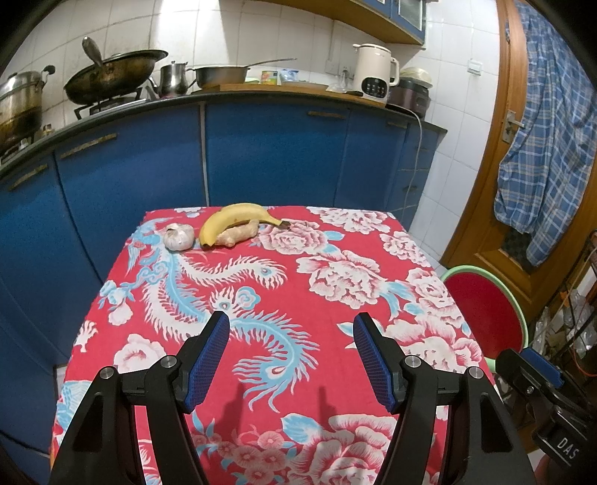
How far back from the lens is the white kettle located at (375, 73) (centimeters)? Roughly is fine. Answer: roughly 69 centimeters
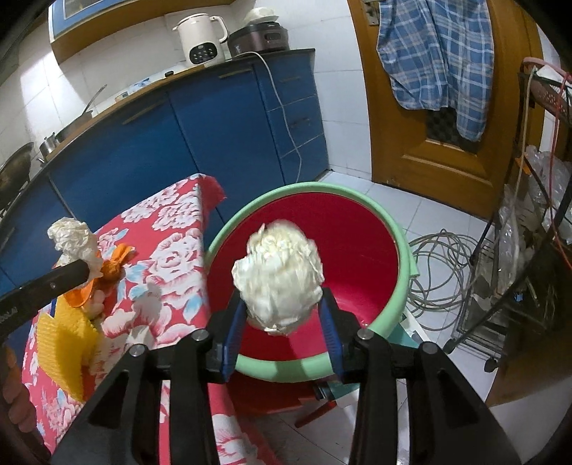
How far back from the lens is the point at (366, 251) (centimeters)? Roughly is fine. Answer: roughly 30 centimeters
